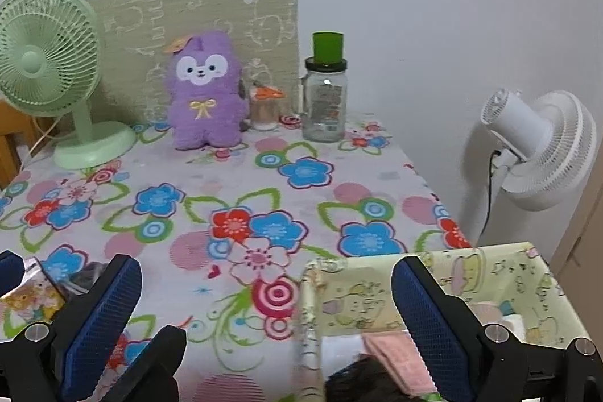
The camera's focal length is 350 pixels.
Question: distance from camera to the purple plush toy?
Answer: 57.8 centimetres

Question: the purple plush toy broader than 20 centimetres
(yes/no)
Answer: No

